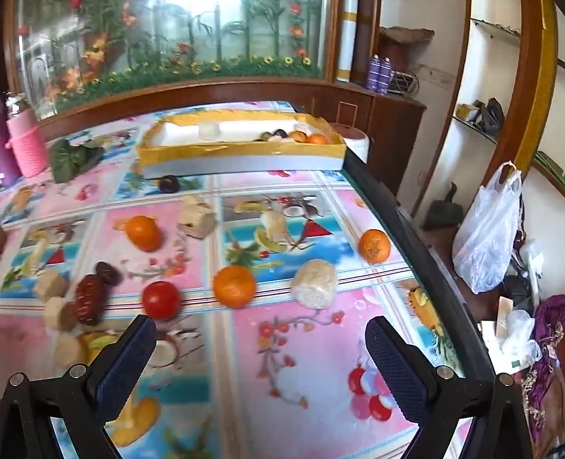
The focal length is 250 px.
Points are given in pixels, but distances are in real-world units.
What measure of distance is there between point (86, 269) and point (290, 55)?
4.548 ft

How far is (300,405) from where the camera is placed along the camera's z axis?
0.134 meters

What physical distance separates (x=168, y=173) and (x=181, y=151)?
3.9 cm

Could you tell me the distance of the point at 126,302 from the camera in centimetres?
17.7

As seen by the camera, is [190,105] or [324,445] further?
[190,105]

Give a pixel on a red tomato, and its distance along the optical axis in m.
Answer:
(160, 300), 0.159 m

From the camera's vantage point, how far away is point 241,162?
1.072ft

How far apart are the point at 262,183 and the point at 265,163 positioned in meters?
0.033

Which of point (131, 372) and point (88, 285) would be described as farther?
point (88, 285)

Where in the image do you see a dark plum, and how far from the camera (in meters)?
(167, 183), 0.284 meters

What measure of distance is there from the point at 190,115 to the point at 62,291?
386mm

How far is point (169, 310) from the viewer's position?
0.533 ft

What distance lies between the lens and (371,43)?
43.40 inches

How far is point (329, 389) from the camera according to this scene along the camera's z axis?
0.474 ft

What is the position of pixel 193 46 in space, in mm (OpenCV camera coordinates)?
(-426, -945, 992)

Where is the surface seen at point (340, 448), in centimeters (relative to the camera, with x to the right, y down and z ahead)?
(4.0, 13.4, 11.1)

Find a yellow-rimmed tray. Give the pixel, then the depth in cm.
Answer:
[239,151], 31.4 cm

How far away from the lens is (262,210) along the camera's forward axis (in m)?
0.281

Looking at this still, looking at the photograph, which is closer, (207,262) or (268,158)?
(207,262)

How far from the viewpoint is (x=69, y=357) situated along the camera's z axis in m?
0.115

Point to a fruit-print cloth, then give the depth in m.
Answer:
(289,355), 0.163 m
